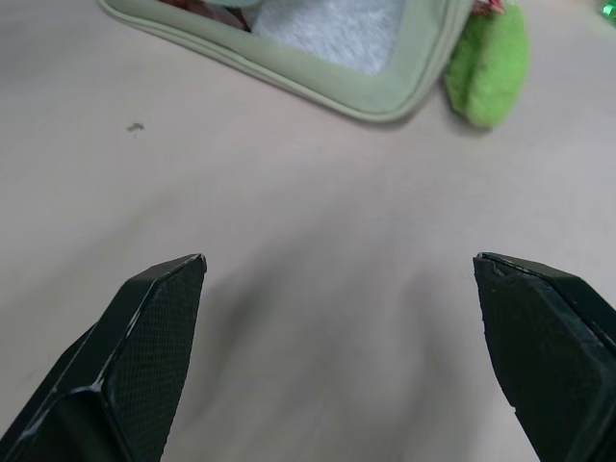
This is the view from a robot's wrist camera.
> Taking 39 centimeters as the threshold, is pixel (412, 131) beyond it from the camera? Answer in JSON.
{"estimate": false}
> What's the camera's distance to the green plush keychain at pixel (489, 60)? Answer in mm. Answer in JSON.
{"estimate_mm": 201}
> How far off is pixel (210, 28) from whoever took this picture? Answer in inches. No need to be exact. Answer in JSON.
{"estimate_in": 9}
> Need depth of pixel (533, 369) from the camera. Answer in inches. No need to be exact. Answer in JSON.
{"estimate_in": 3}
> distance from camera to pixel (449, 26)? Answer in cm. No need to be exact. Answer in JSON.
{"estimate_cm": 19}
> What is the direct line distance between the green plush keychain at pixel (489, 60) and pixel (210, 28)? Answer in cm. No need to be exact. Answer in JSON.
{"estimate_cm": 16}
